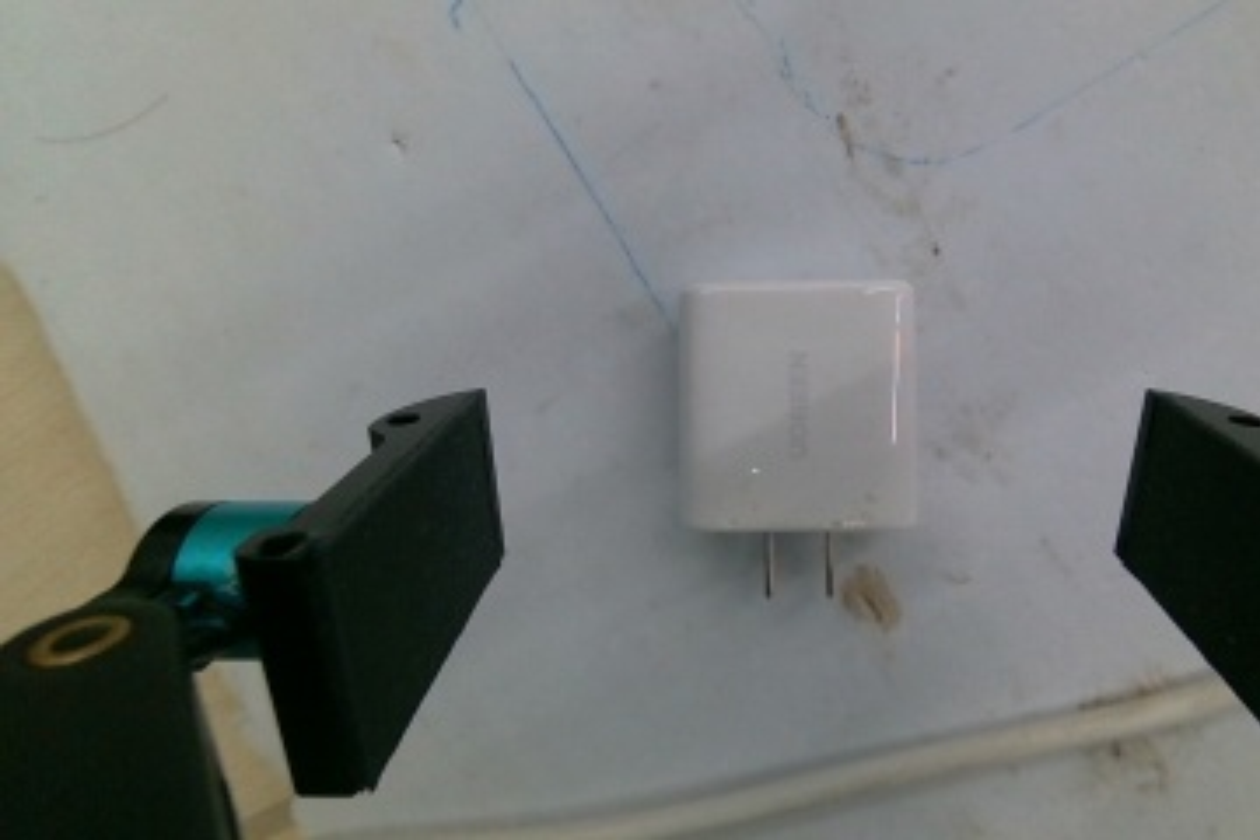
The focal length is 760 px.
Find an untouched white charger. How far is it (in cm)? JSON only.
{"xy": [796, 348], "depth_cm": 14.9}
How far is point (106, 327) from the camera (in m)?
0.181
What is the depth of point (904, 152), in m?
0.173
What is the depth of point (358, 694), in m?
0.071
